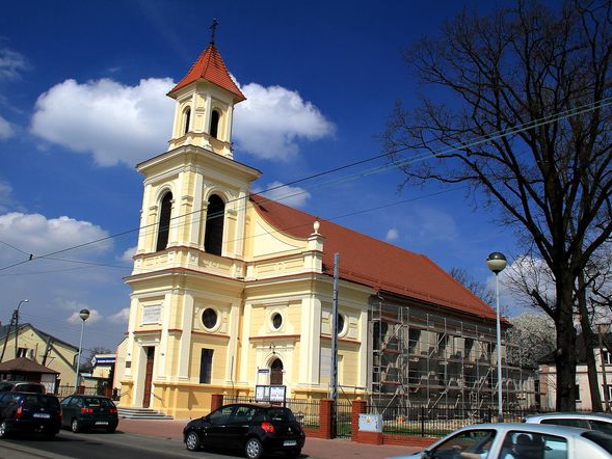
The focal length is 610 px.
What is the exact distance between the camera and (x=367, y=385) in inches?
1289

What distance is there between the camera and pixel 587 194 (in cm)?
1946

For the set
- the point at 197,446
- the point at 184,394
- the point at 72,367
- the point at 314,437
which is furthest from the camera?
the point at 72,367

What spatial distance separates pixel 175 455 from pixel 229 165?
67.6ft

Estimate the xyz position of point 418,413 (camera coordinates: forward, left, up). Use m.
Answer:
(27.04, -4.94, -8.12)

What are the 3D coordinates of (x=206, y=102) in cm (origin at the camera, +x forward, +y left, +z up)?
(3471, 563, 718)

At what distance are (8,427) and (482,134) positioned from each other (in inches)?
669

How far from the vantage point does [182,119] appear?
3547 cm

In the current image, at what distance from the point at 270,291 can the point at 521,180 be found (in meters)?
16.0

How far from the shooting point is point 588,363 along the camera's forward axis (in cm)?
2550

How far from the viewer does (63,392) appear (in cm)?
3903

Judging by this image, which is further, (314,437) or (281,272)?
(281,272)

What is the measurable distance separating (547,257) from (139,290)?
21734mm

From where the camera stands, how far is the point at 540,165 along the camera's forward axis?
19.5m

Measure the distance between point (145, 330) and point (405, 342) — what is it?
47.6 ft

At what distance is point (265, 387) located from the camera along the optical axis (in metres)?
24.5

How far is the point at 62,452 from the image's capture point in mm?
14790

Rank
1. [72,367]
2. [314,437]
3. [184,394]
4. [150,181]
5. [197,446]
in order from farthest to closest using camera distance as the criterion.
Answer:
[72,367] > [150,181] > [184,394] > [314,437] > [197,446]

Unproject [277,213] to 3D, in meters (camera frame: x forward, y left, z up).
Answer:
(37.13, 1.70, 0.97)

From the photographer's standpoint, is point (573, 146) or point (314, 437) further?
point (314, 437)

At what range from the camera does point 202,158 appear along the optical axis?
33.1 meters

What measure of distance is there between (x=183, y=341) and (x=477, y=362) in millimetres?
19511

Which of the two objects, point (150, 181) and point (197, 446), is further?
point (150, 181)
